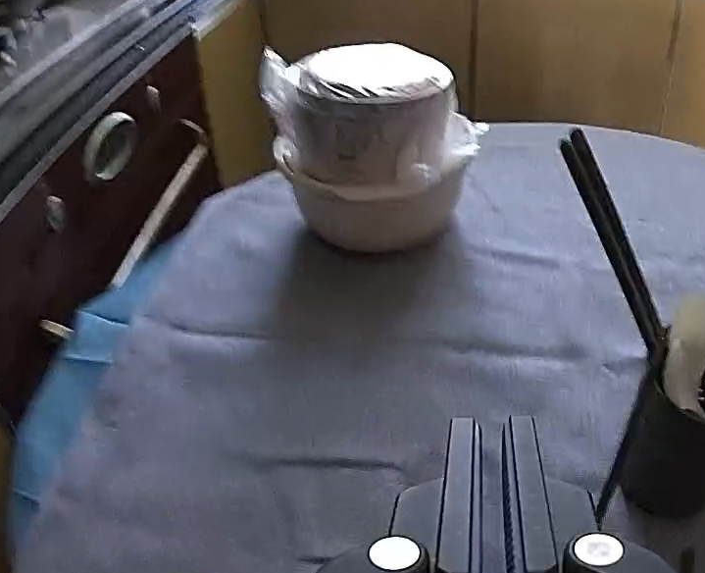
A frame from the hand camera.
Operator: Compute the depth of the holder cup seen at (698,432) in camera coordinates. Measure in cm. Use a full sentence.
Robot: From the viewpoint of this photo, the holder cup seen at (698,432) is 26.2 cm away.
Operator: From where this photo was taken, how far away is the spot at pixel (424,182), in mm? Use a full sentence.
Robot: From the viewpoint of this photo, the spot at pixel (424,182) is 477 mm away.
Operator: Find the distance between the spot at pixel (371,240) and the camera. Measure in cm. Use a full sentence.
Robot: The range from the camera to the spot at pixel (371,240) is 52.6 cm.
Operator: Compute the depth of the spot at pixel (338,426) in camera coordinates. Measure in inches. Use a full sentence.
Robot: The distance between the lens and the spot at pixel (338,426) is 16.0 in.
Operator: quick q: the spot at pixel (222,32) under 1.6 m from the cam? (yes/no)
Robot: Yes
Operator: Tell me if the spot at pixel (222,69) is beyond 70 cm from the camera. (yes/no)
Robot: Yes
